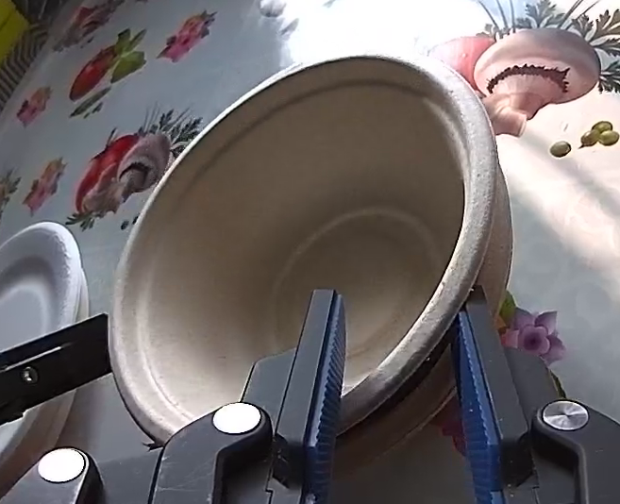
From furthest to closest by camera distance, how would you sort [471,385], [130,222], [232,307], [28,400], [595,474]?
1. [130,222]
2. [232,307]
3. [28,400]
4. [471,385]
5. [595,474]

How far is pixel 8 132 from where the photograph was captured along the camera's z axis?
623mm

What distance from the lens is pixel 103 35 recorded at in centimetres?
56.6

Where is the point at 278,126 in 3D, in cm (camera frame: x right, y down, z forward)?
(-1.1, -4.4, 20.4)

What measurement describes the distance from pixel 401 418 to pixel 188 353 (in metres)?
0.086

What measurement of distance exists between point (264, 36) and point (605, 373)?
29.6cm

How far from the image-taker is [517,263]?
0.187 meters

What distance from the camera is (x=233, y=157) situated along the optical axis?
0.689 feet

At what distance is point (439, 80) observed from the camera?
148 millimetres

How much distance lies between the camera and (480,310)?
0.367ft

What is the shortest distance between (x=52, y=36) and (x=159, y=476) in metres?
0.813

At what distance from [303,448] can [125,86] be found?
43.0 cm

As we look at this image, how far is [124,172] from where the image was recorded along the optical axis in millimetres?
372

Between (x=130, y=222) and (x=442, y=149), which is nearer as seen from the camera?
(x=442, y=149)

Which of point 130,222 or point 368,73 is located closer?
point 368,73

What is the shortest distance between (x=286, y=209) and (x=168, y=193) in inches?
1.73

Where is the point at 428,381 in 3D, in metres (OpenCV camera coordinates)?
(0.025, 0.029, 0.123)

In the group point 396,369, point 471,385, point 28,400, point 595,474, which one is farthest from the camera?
point 28,400

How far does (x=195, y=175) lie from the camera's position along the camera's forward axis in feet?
0.687

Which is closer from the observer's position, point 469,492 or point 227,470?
point 227,470

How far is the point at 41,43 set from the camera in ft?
2.403

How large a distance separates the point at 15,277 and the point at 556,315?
0.330 m

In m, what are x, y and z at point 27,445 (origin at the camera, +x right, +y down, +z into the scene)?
(-0.141, 0.100, 0.255)
